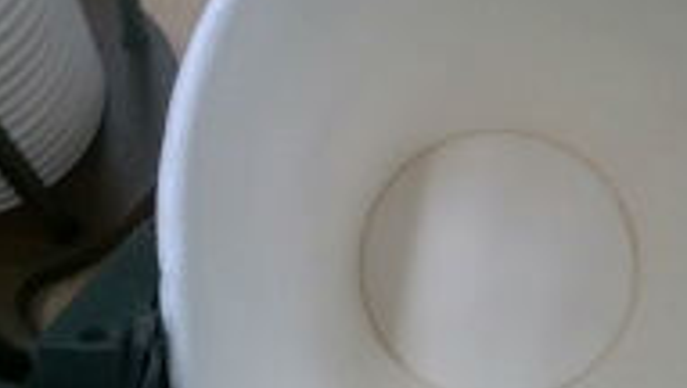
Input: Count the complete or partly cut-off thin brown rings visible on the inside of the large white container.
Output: One ring
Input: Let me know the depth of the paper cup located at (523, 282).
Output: 123mm.
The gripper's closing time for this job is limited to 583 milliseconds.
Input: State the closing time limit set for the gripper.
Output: The gripper's closing time limit is 583 milliseconds.
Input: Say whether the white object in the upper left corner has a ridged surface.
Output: Yes, its surface is covered in ridges.
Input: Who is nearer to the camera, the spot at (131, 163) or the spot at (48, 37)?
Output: The spot at (48, 37).
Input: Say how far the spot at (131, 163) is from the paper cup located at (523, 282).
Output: 136mm.
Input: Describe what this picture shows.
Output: A close-up looks down into a smooth white cup-like container with a thin brown ring around its base, beside dark green and black parts and a ridged white object at the upper left.
